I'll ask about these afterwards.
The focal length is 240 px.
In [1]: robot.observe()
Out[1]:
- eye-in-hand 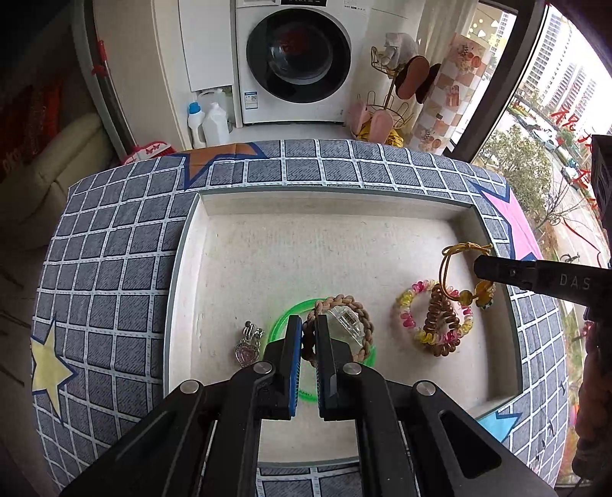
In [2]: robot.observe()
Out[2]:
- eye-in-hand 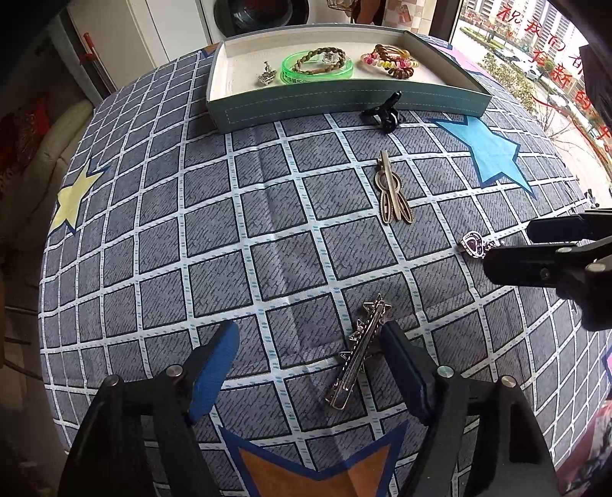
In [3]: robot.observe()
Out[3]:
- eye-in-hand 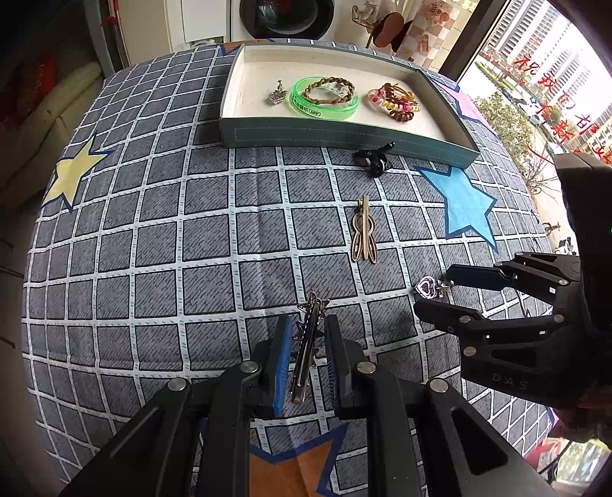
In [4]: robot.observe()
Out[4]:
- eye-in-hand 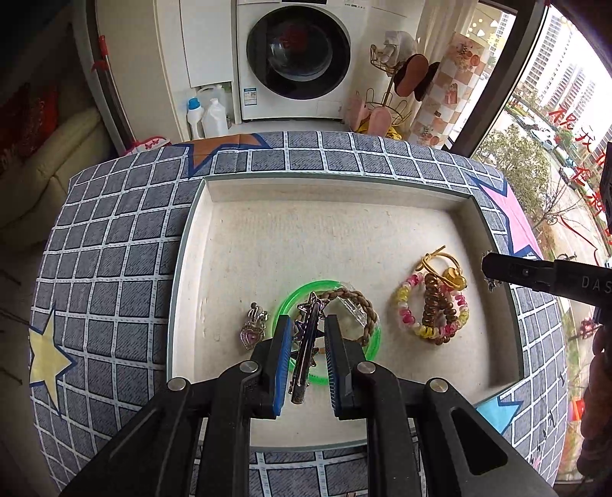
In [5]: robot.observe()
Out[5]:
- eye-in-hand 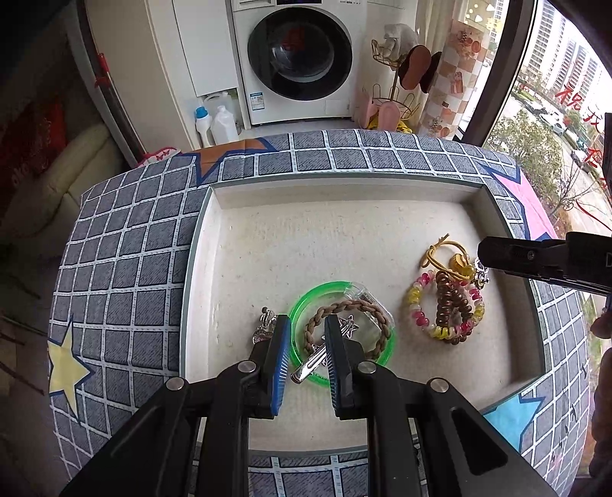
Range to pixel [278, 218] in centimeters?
21.5 cm.
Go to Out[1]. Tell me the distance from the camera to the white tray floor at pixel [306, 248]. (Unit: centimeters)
20.7 cm.
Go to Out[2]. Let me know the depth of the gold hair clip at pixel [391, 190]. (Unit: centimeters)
14.5 cm.
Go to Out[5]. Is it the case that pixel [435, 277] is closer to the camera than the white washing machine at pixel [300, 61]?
Yes.
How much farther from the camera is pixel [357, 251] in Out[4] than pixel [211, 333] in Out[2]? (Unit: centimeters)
8.4 cm.
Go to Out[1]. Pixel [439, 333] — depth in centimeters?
16.0 cm.
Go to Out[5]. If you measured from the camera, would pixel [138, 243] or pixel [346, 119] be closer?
Pixel [138, 243].
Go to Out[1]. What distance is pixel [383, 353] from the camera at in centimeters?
16.9 cm.
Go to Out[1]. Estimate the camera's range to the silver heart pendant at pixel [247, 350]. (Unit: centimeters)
15.9 cm.
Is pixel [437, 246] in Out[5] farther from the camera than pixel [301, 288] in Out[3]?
Yes.
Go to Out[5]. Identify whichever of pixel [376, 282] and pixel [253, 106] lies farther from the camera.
Pixel [253, 106].
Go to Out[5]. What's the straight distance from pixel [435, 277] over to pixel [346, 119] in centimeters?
135.9 cm.
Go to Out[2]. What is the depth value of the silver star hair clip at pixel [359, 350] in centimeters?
11.7 cm.
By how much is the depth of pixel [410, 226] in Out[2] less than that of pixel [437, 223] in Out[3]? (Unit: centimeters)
6.1 cm.
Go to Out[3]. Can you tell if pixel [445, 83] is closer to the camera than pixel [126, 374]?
No.
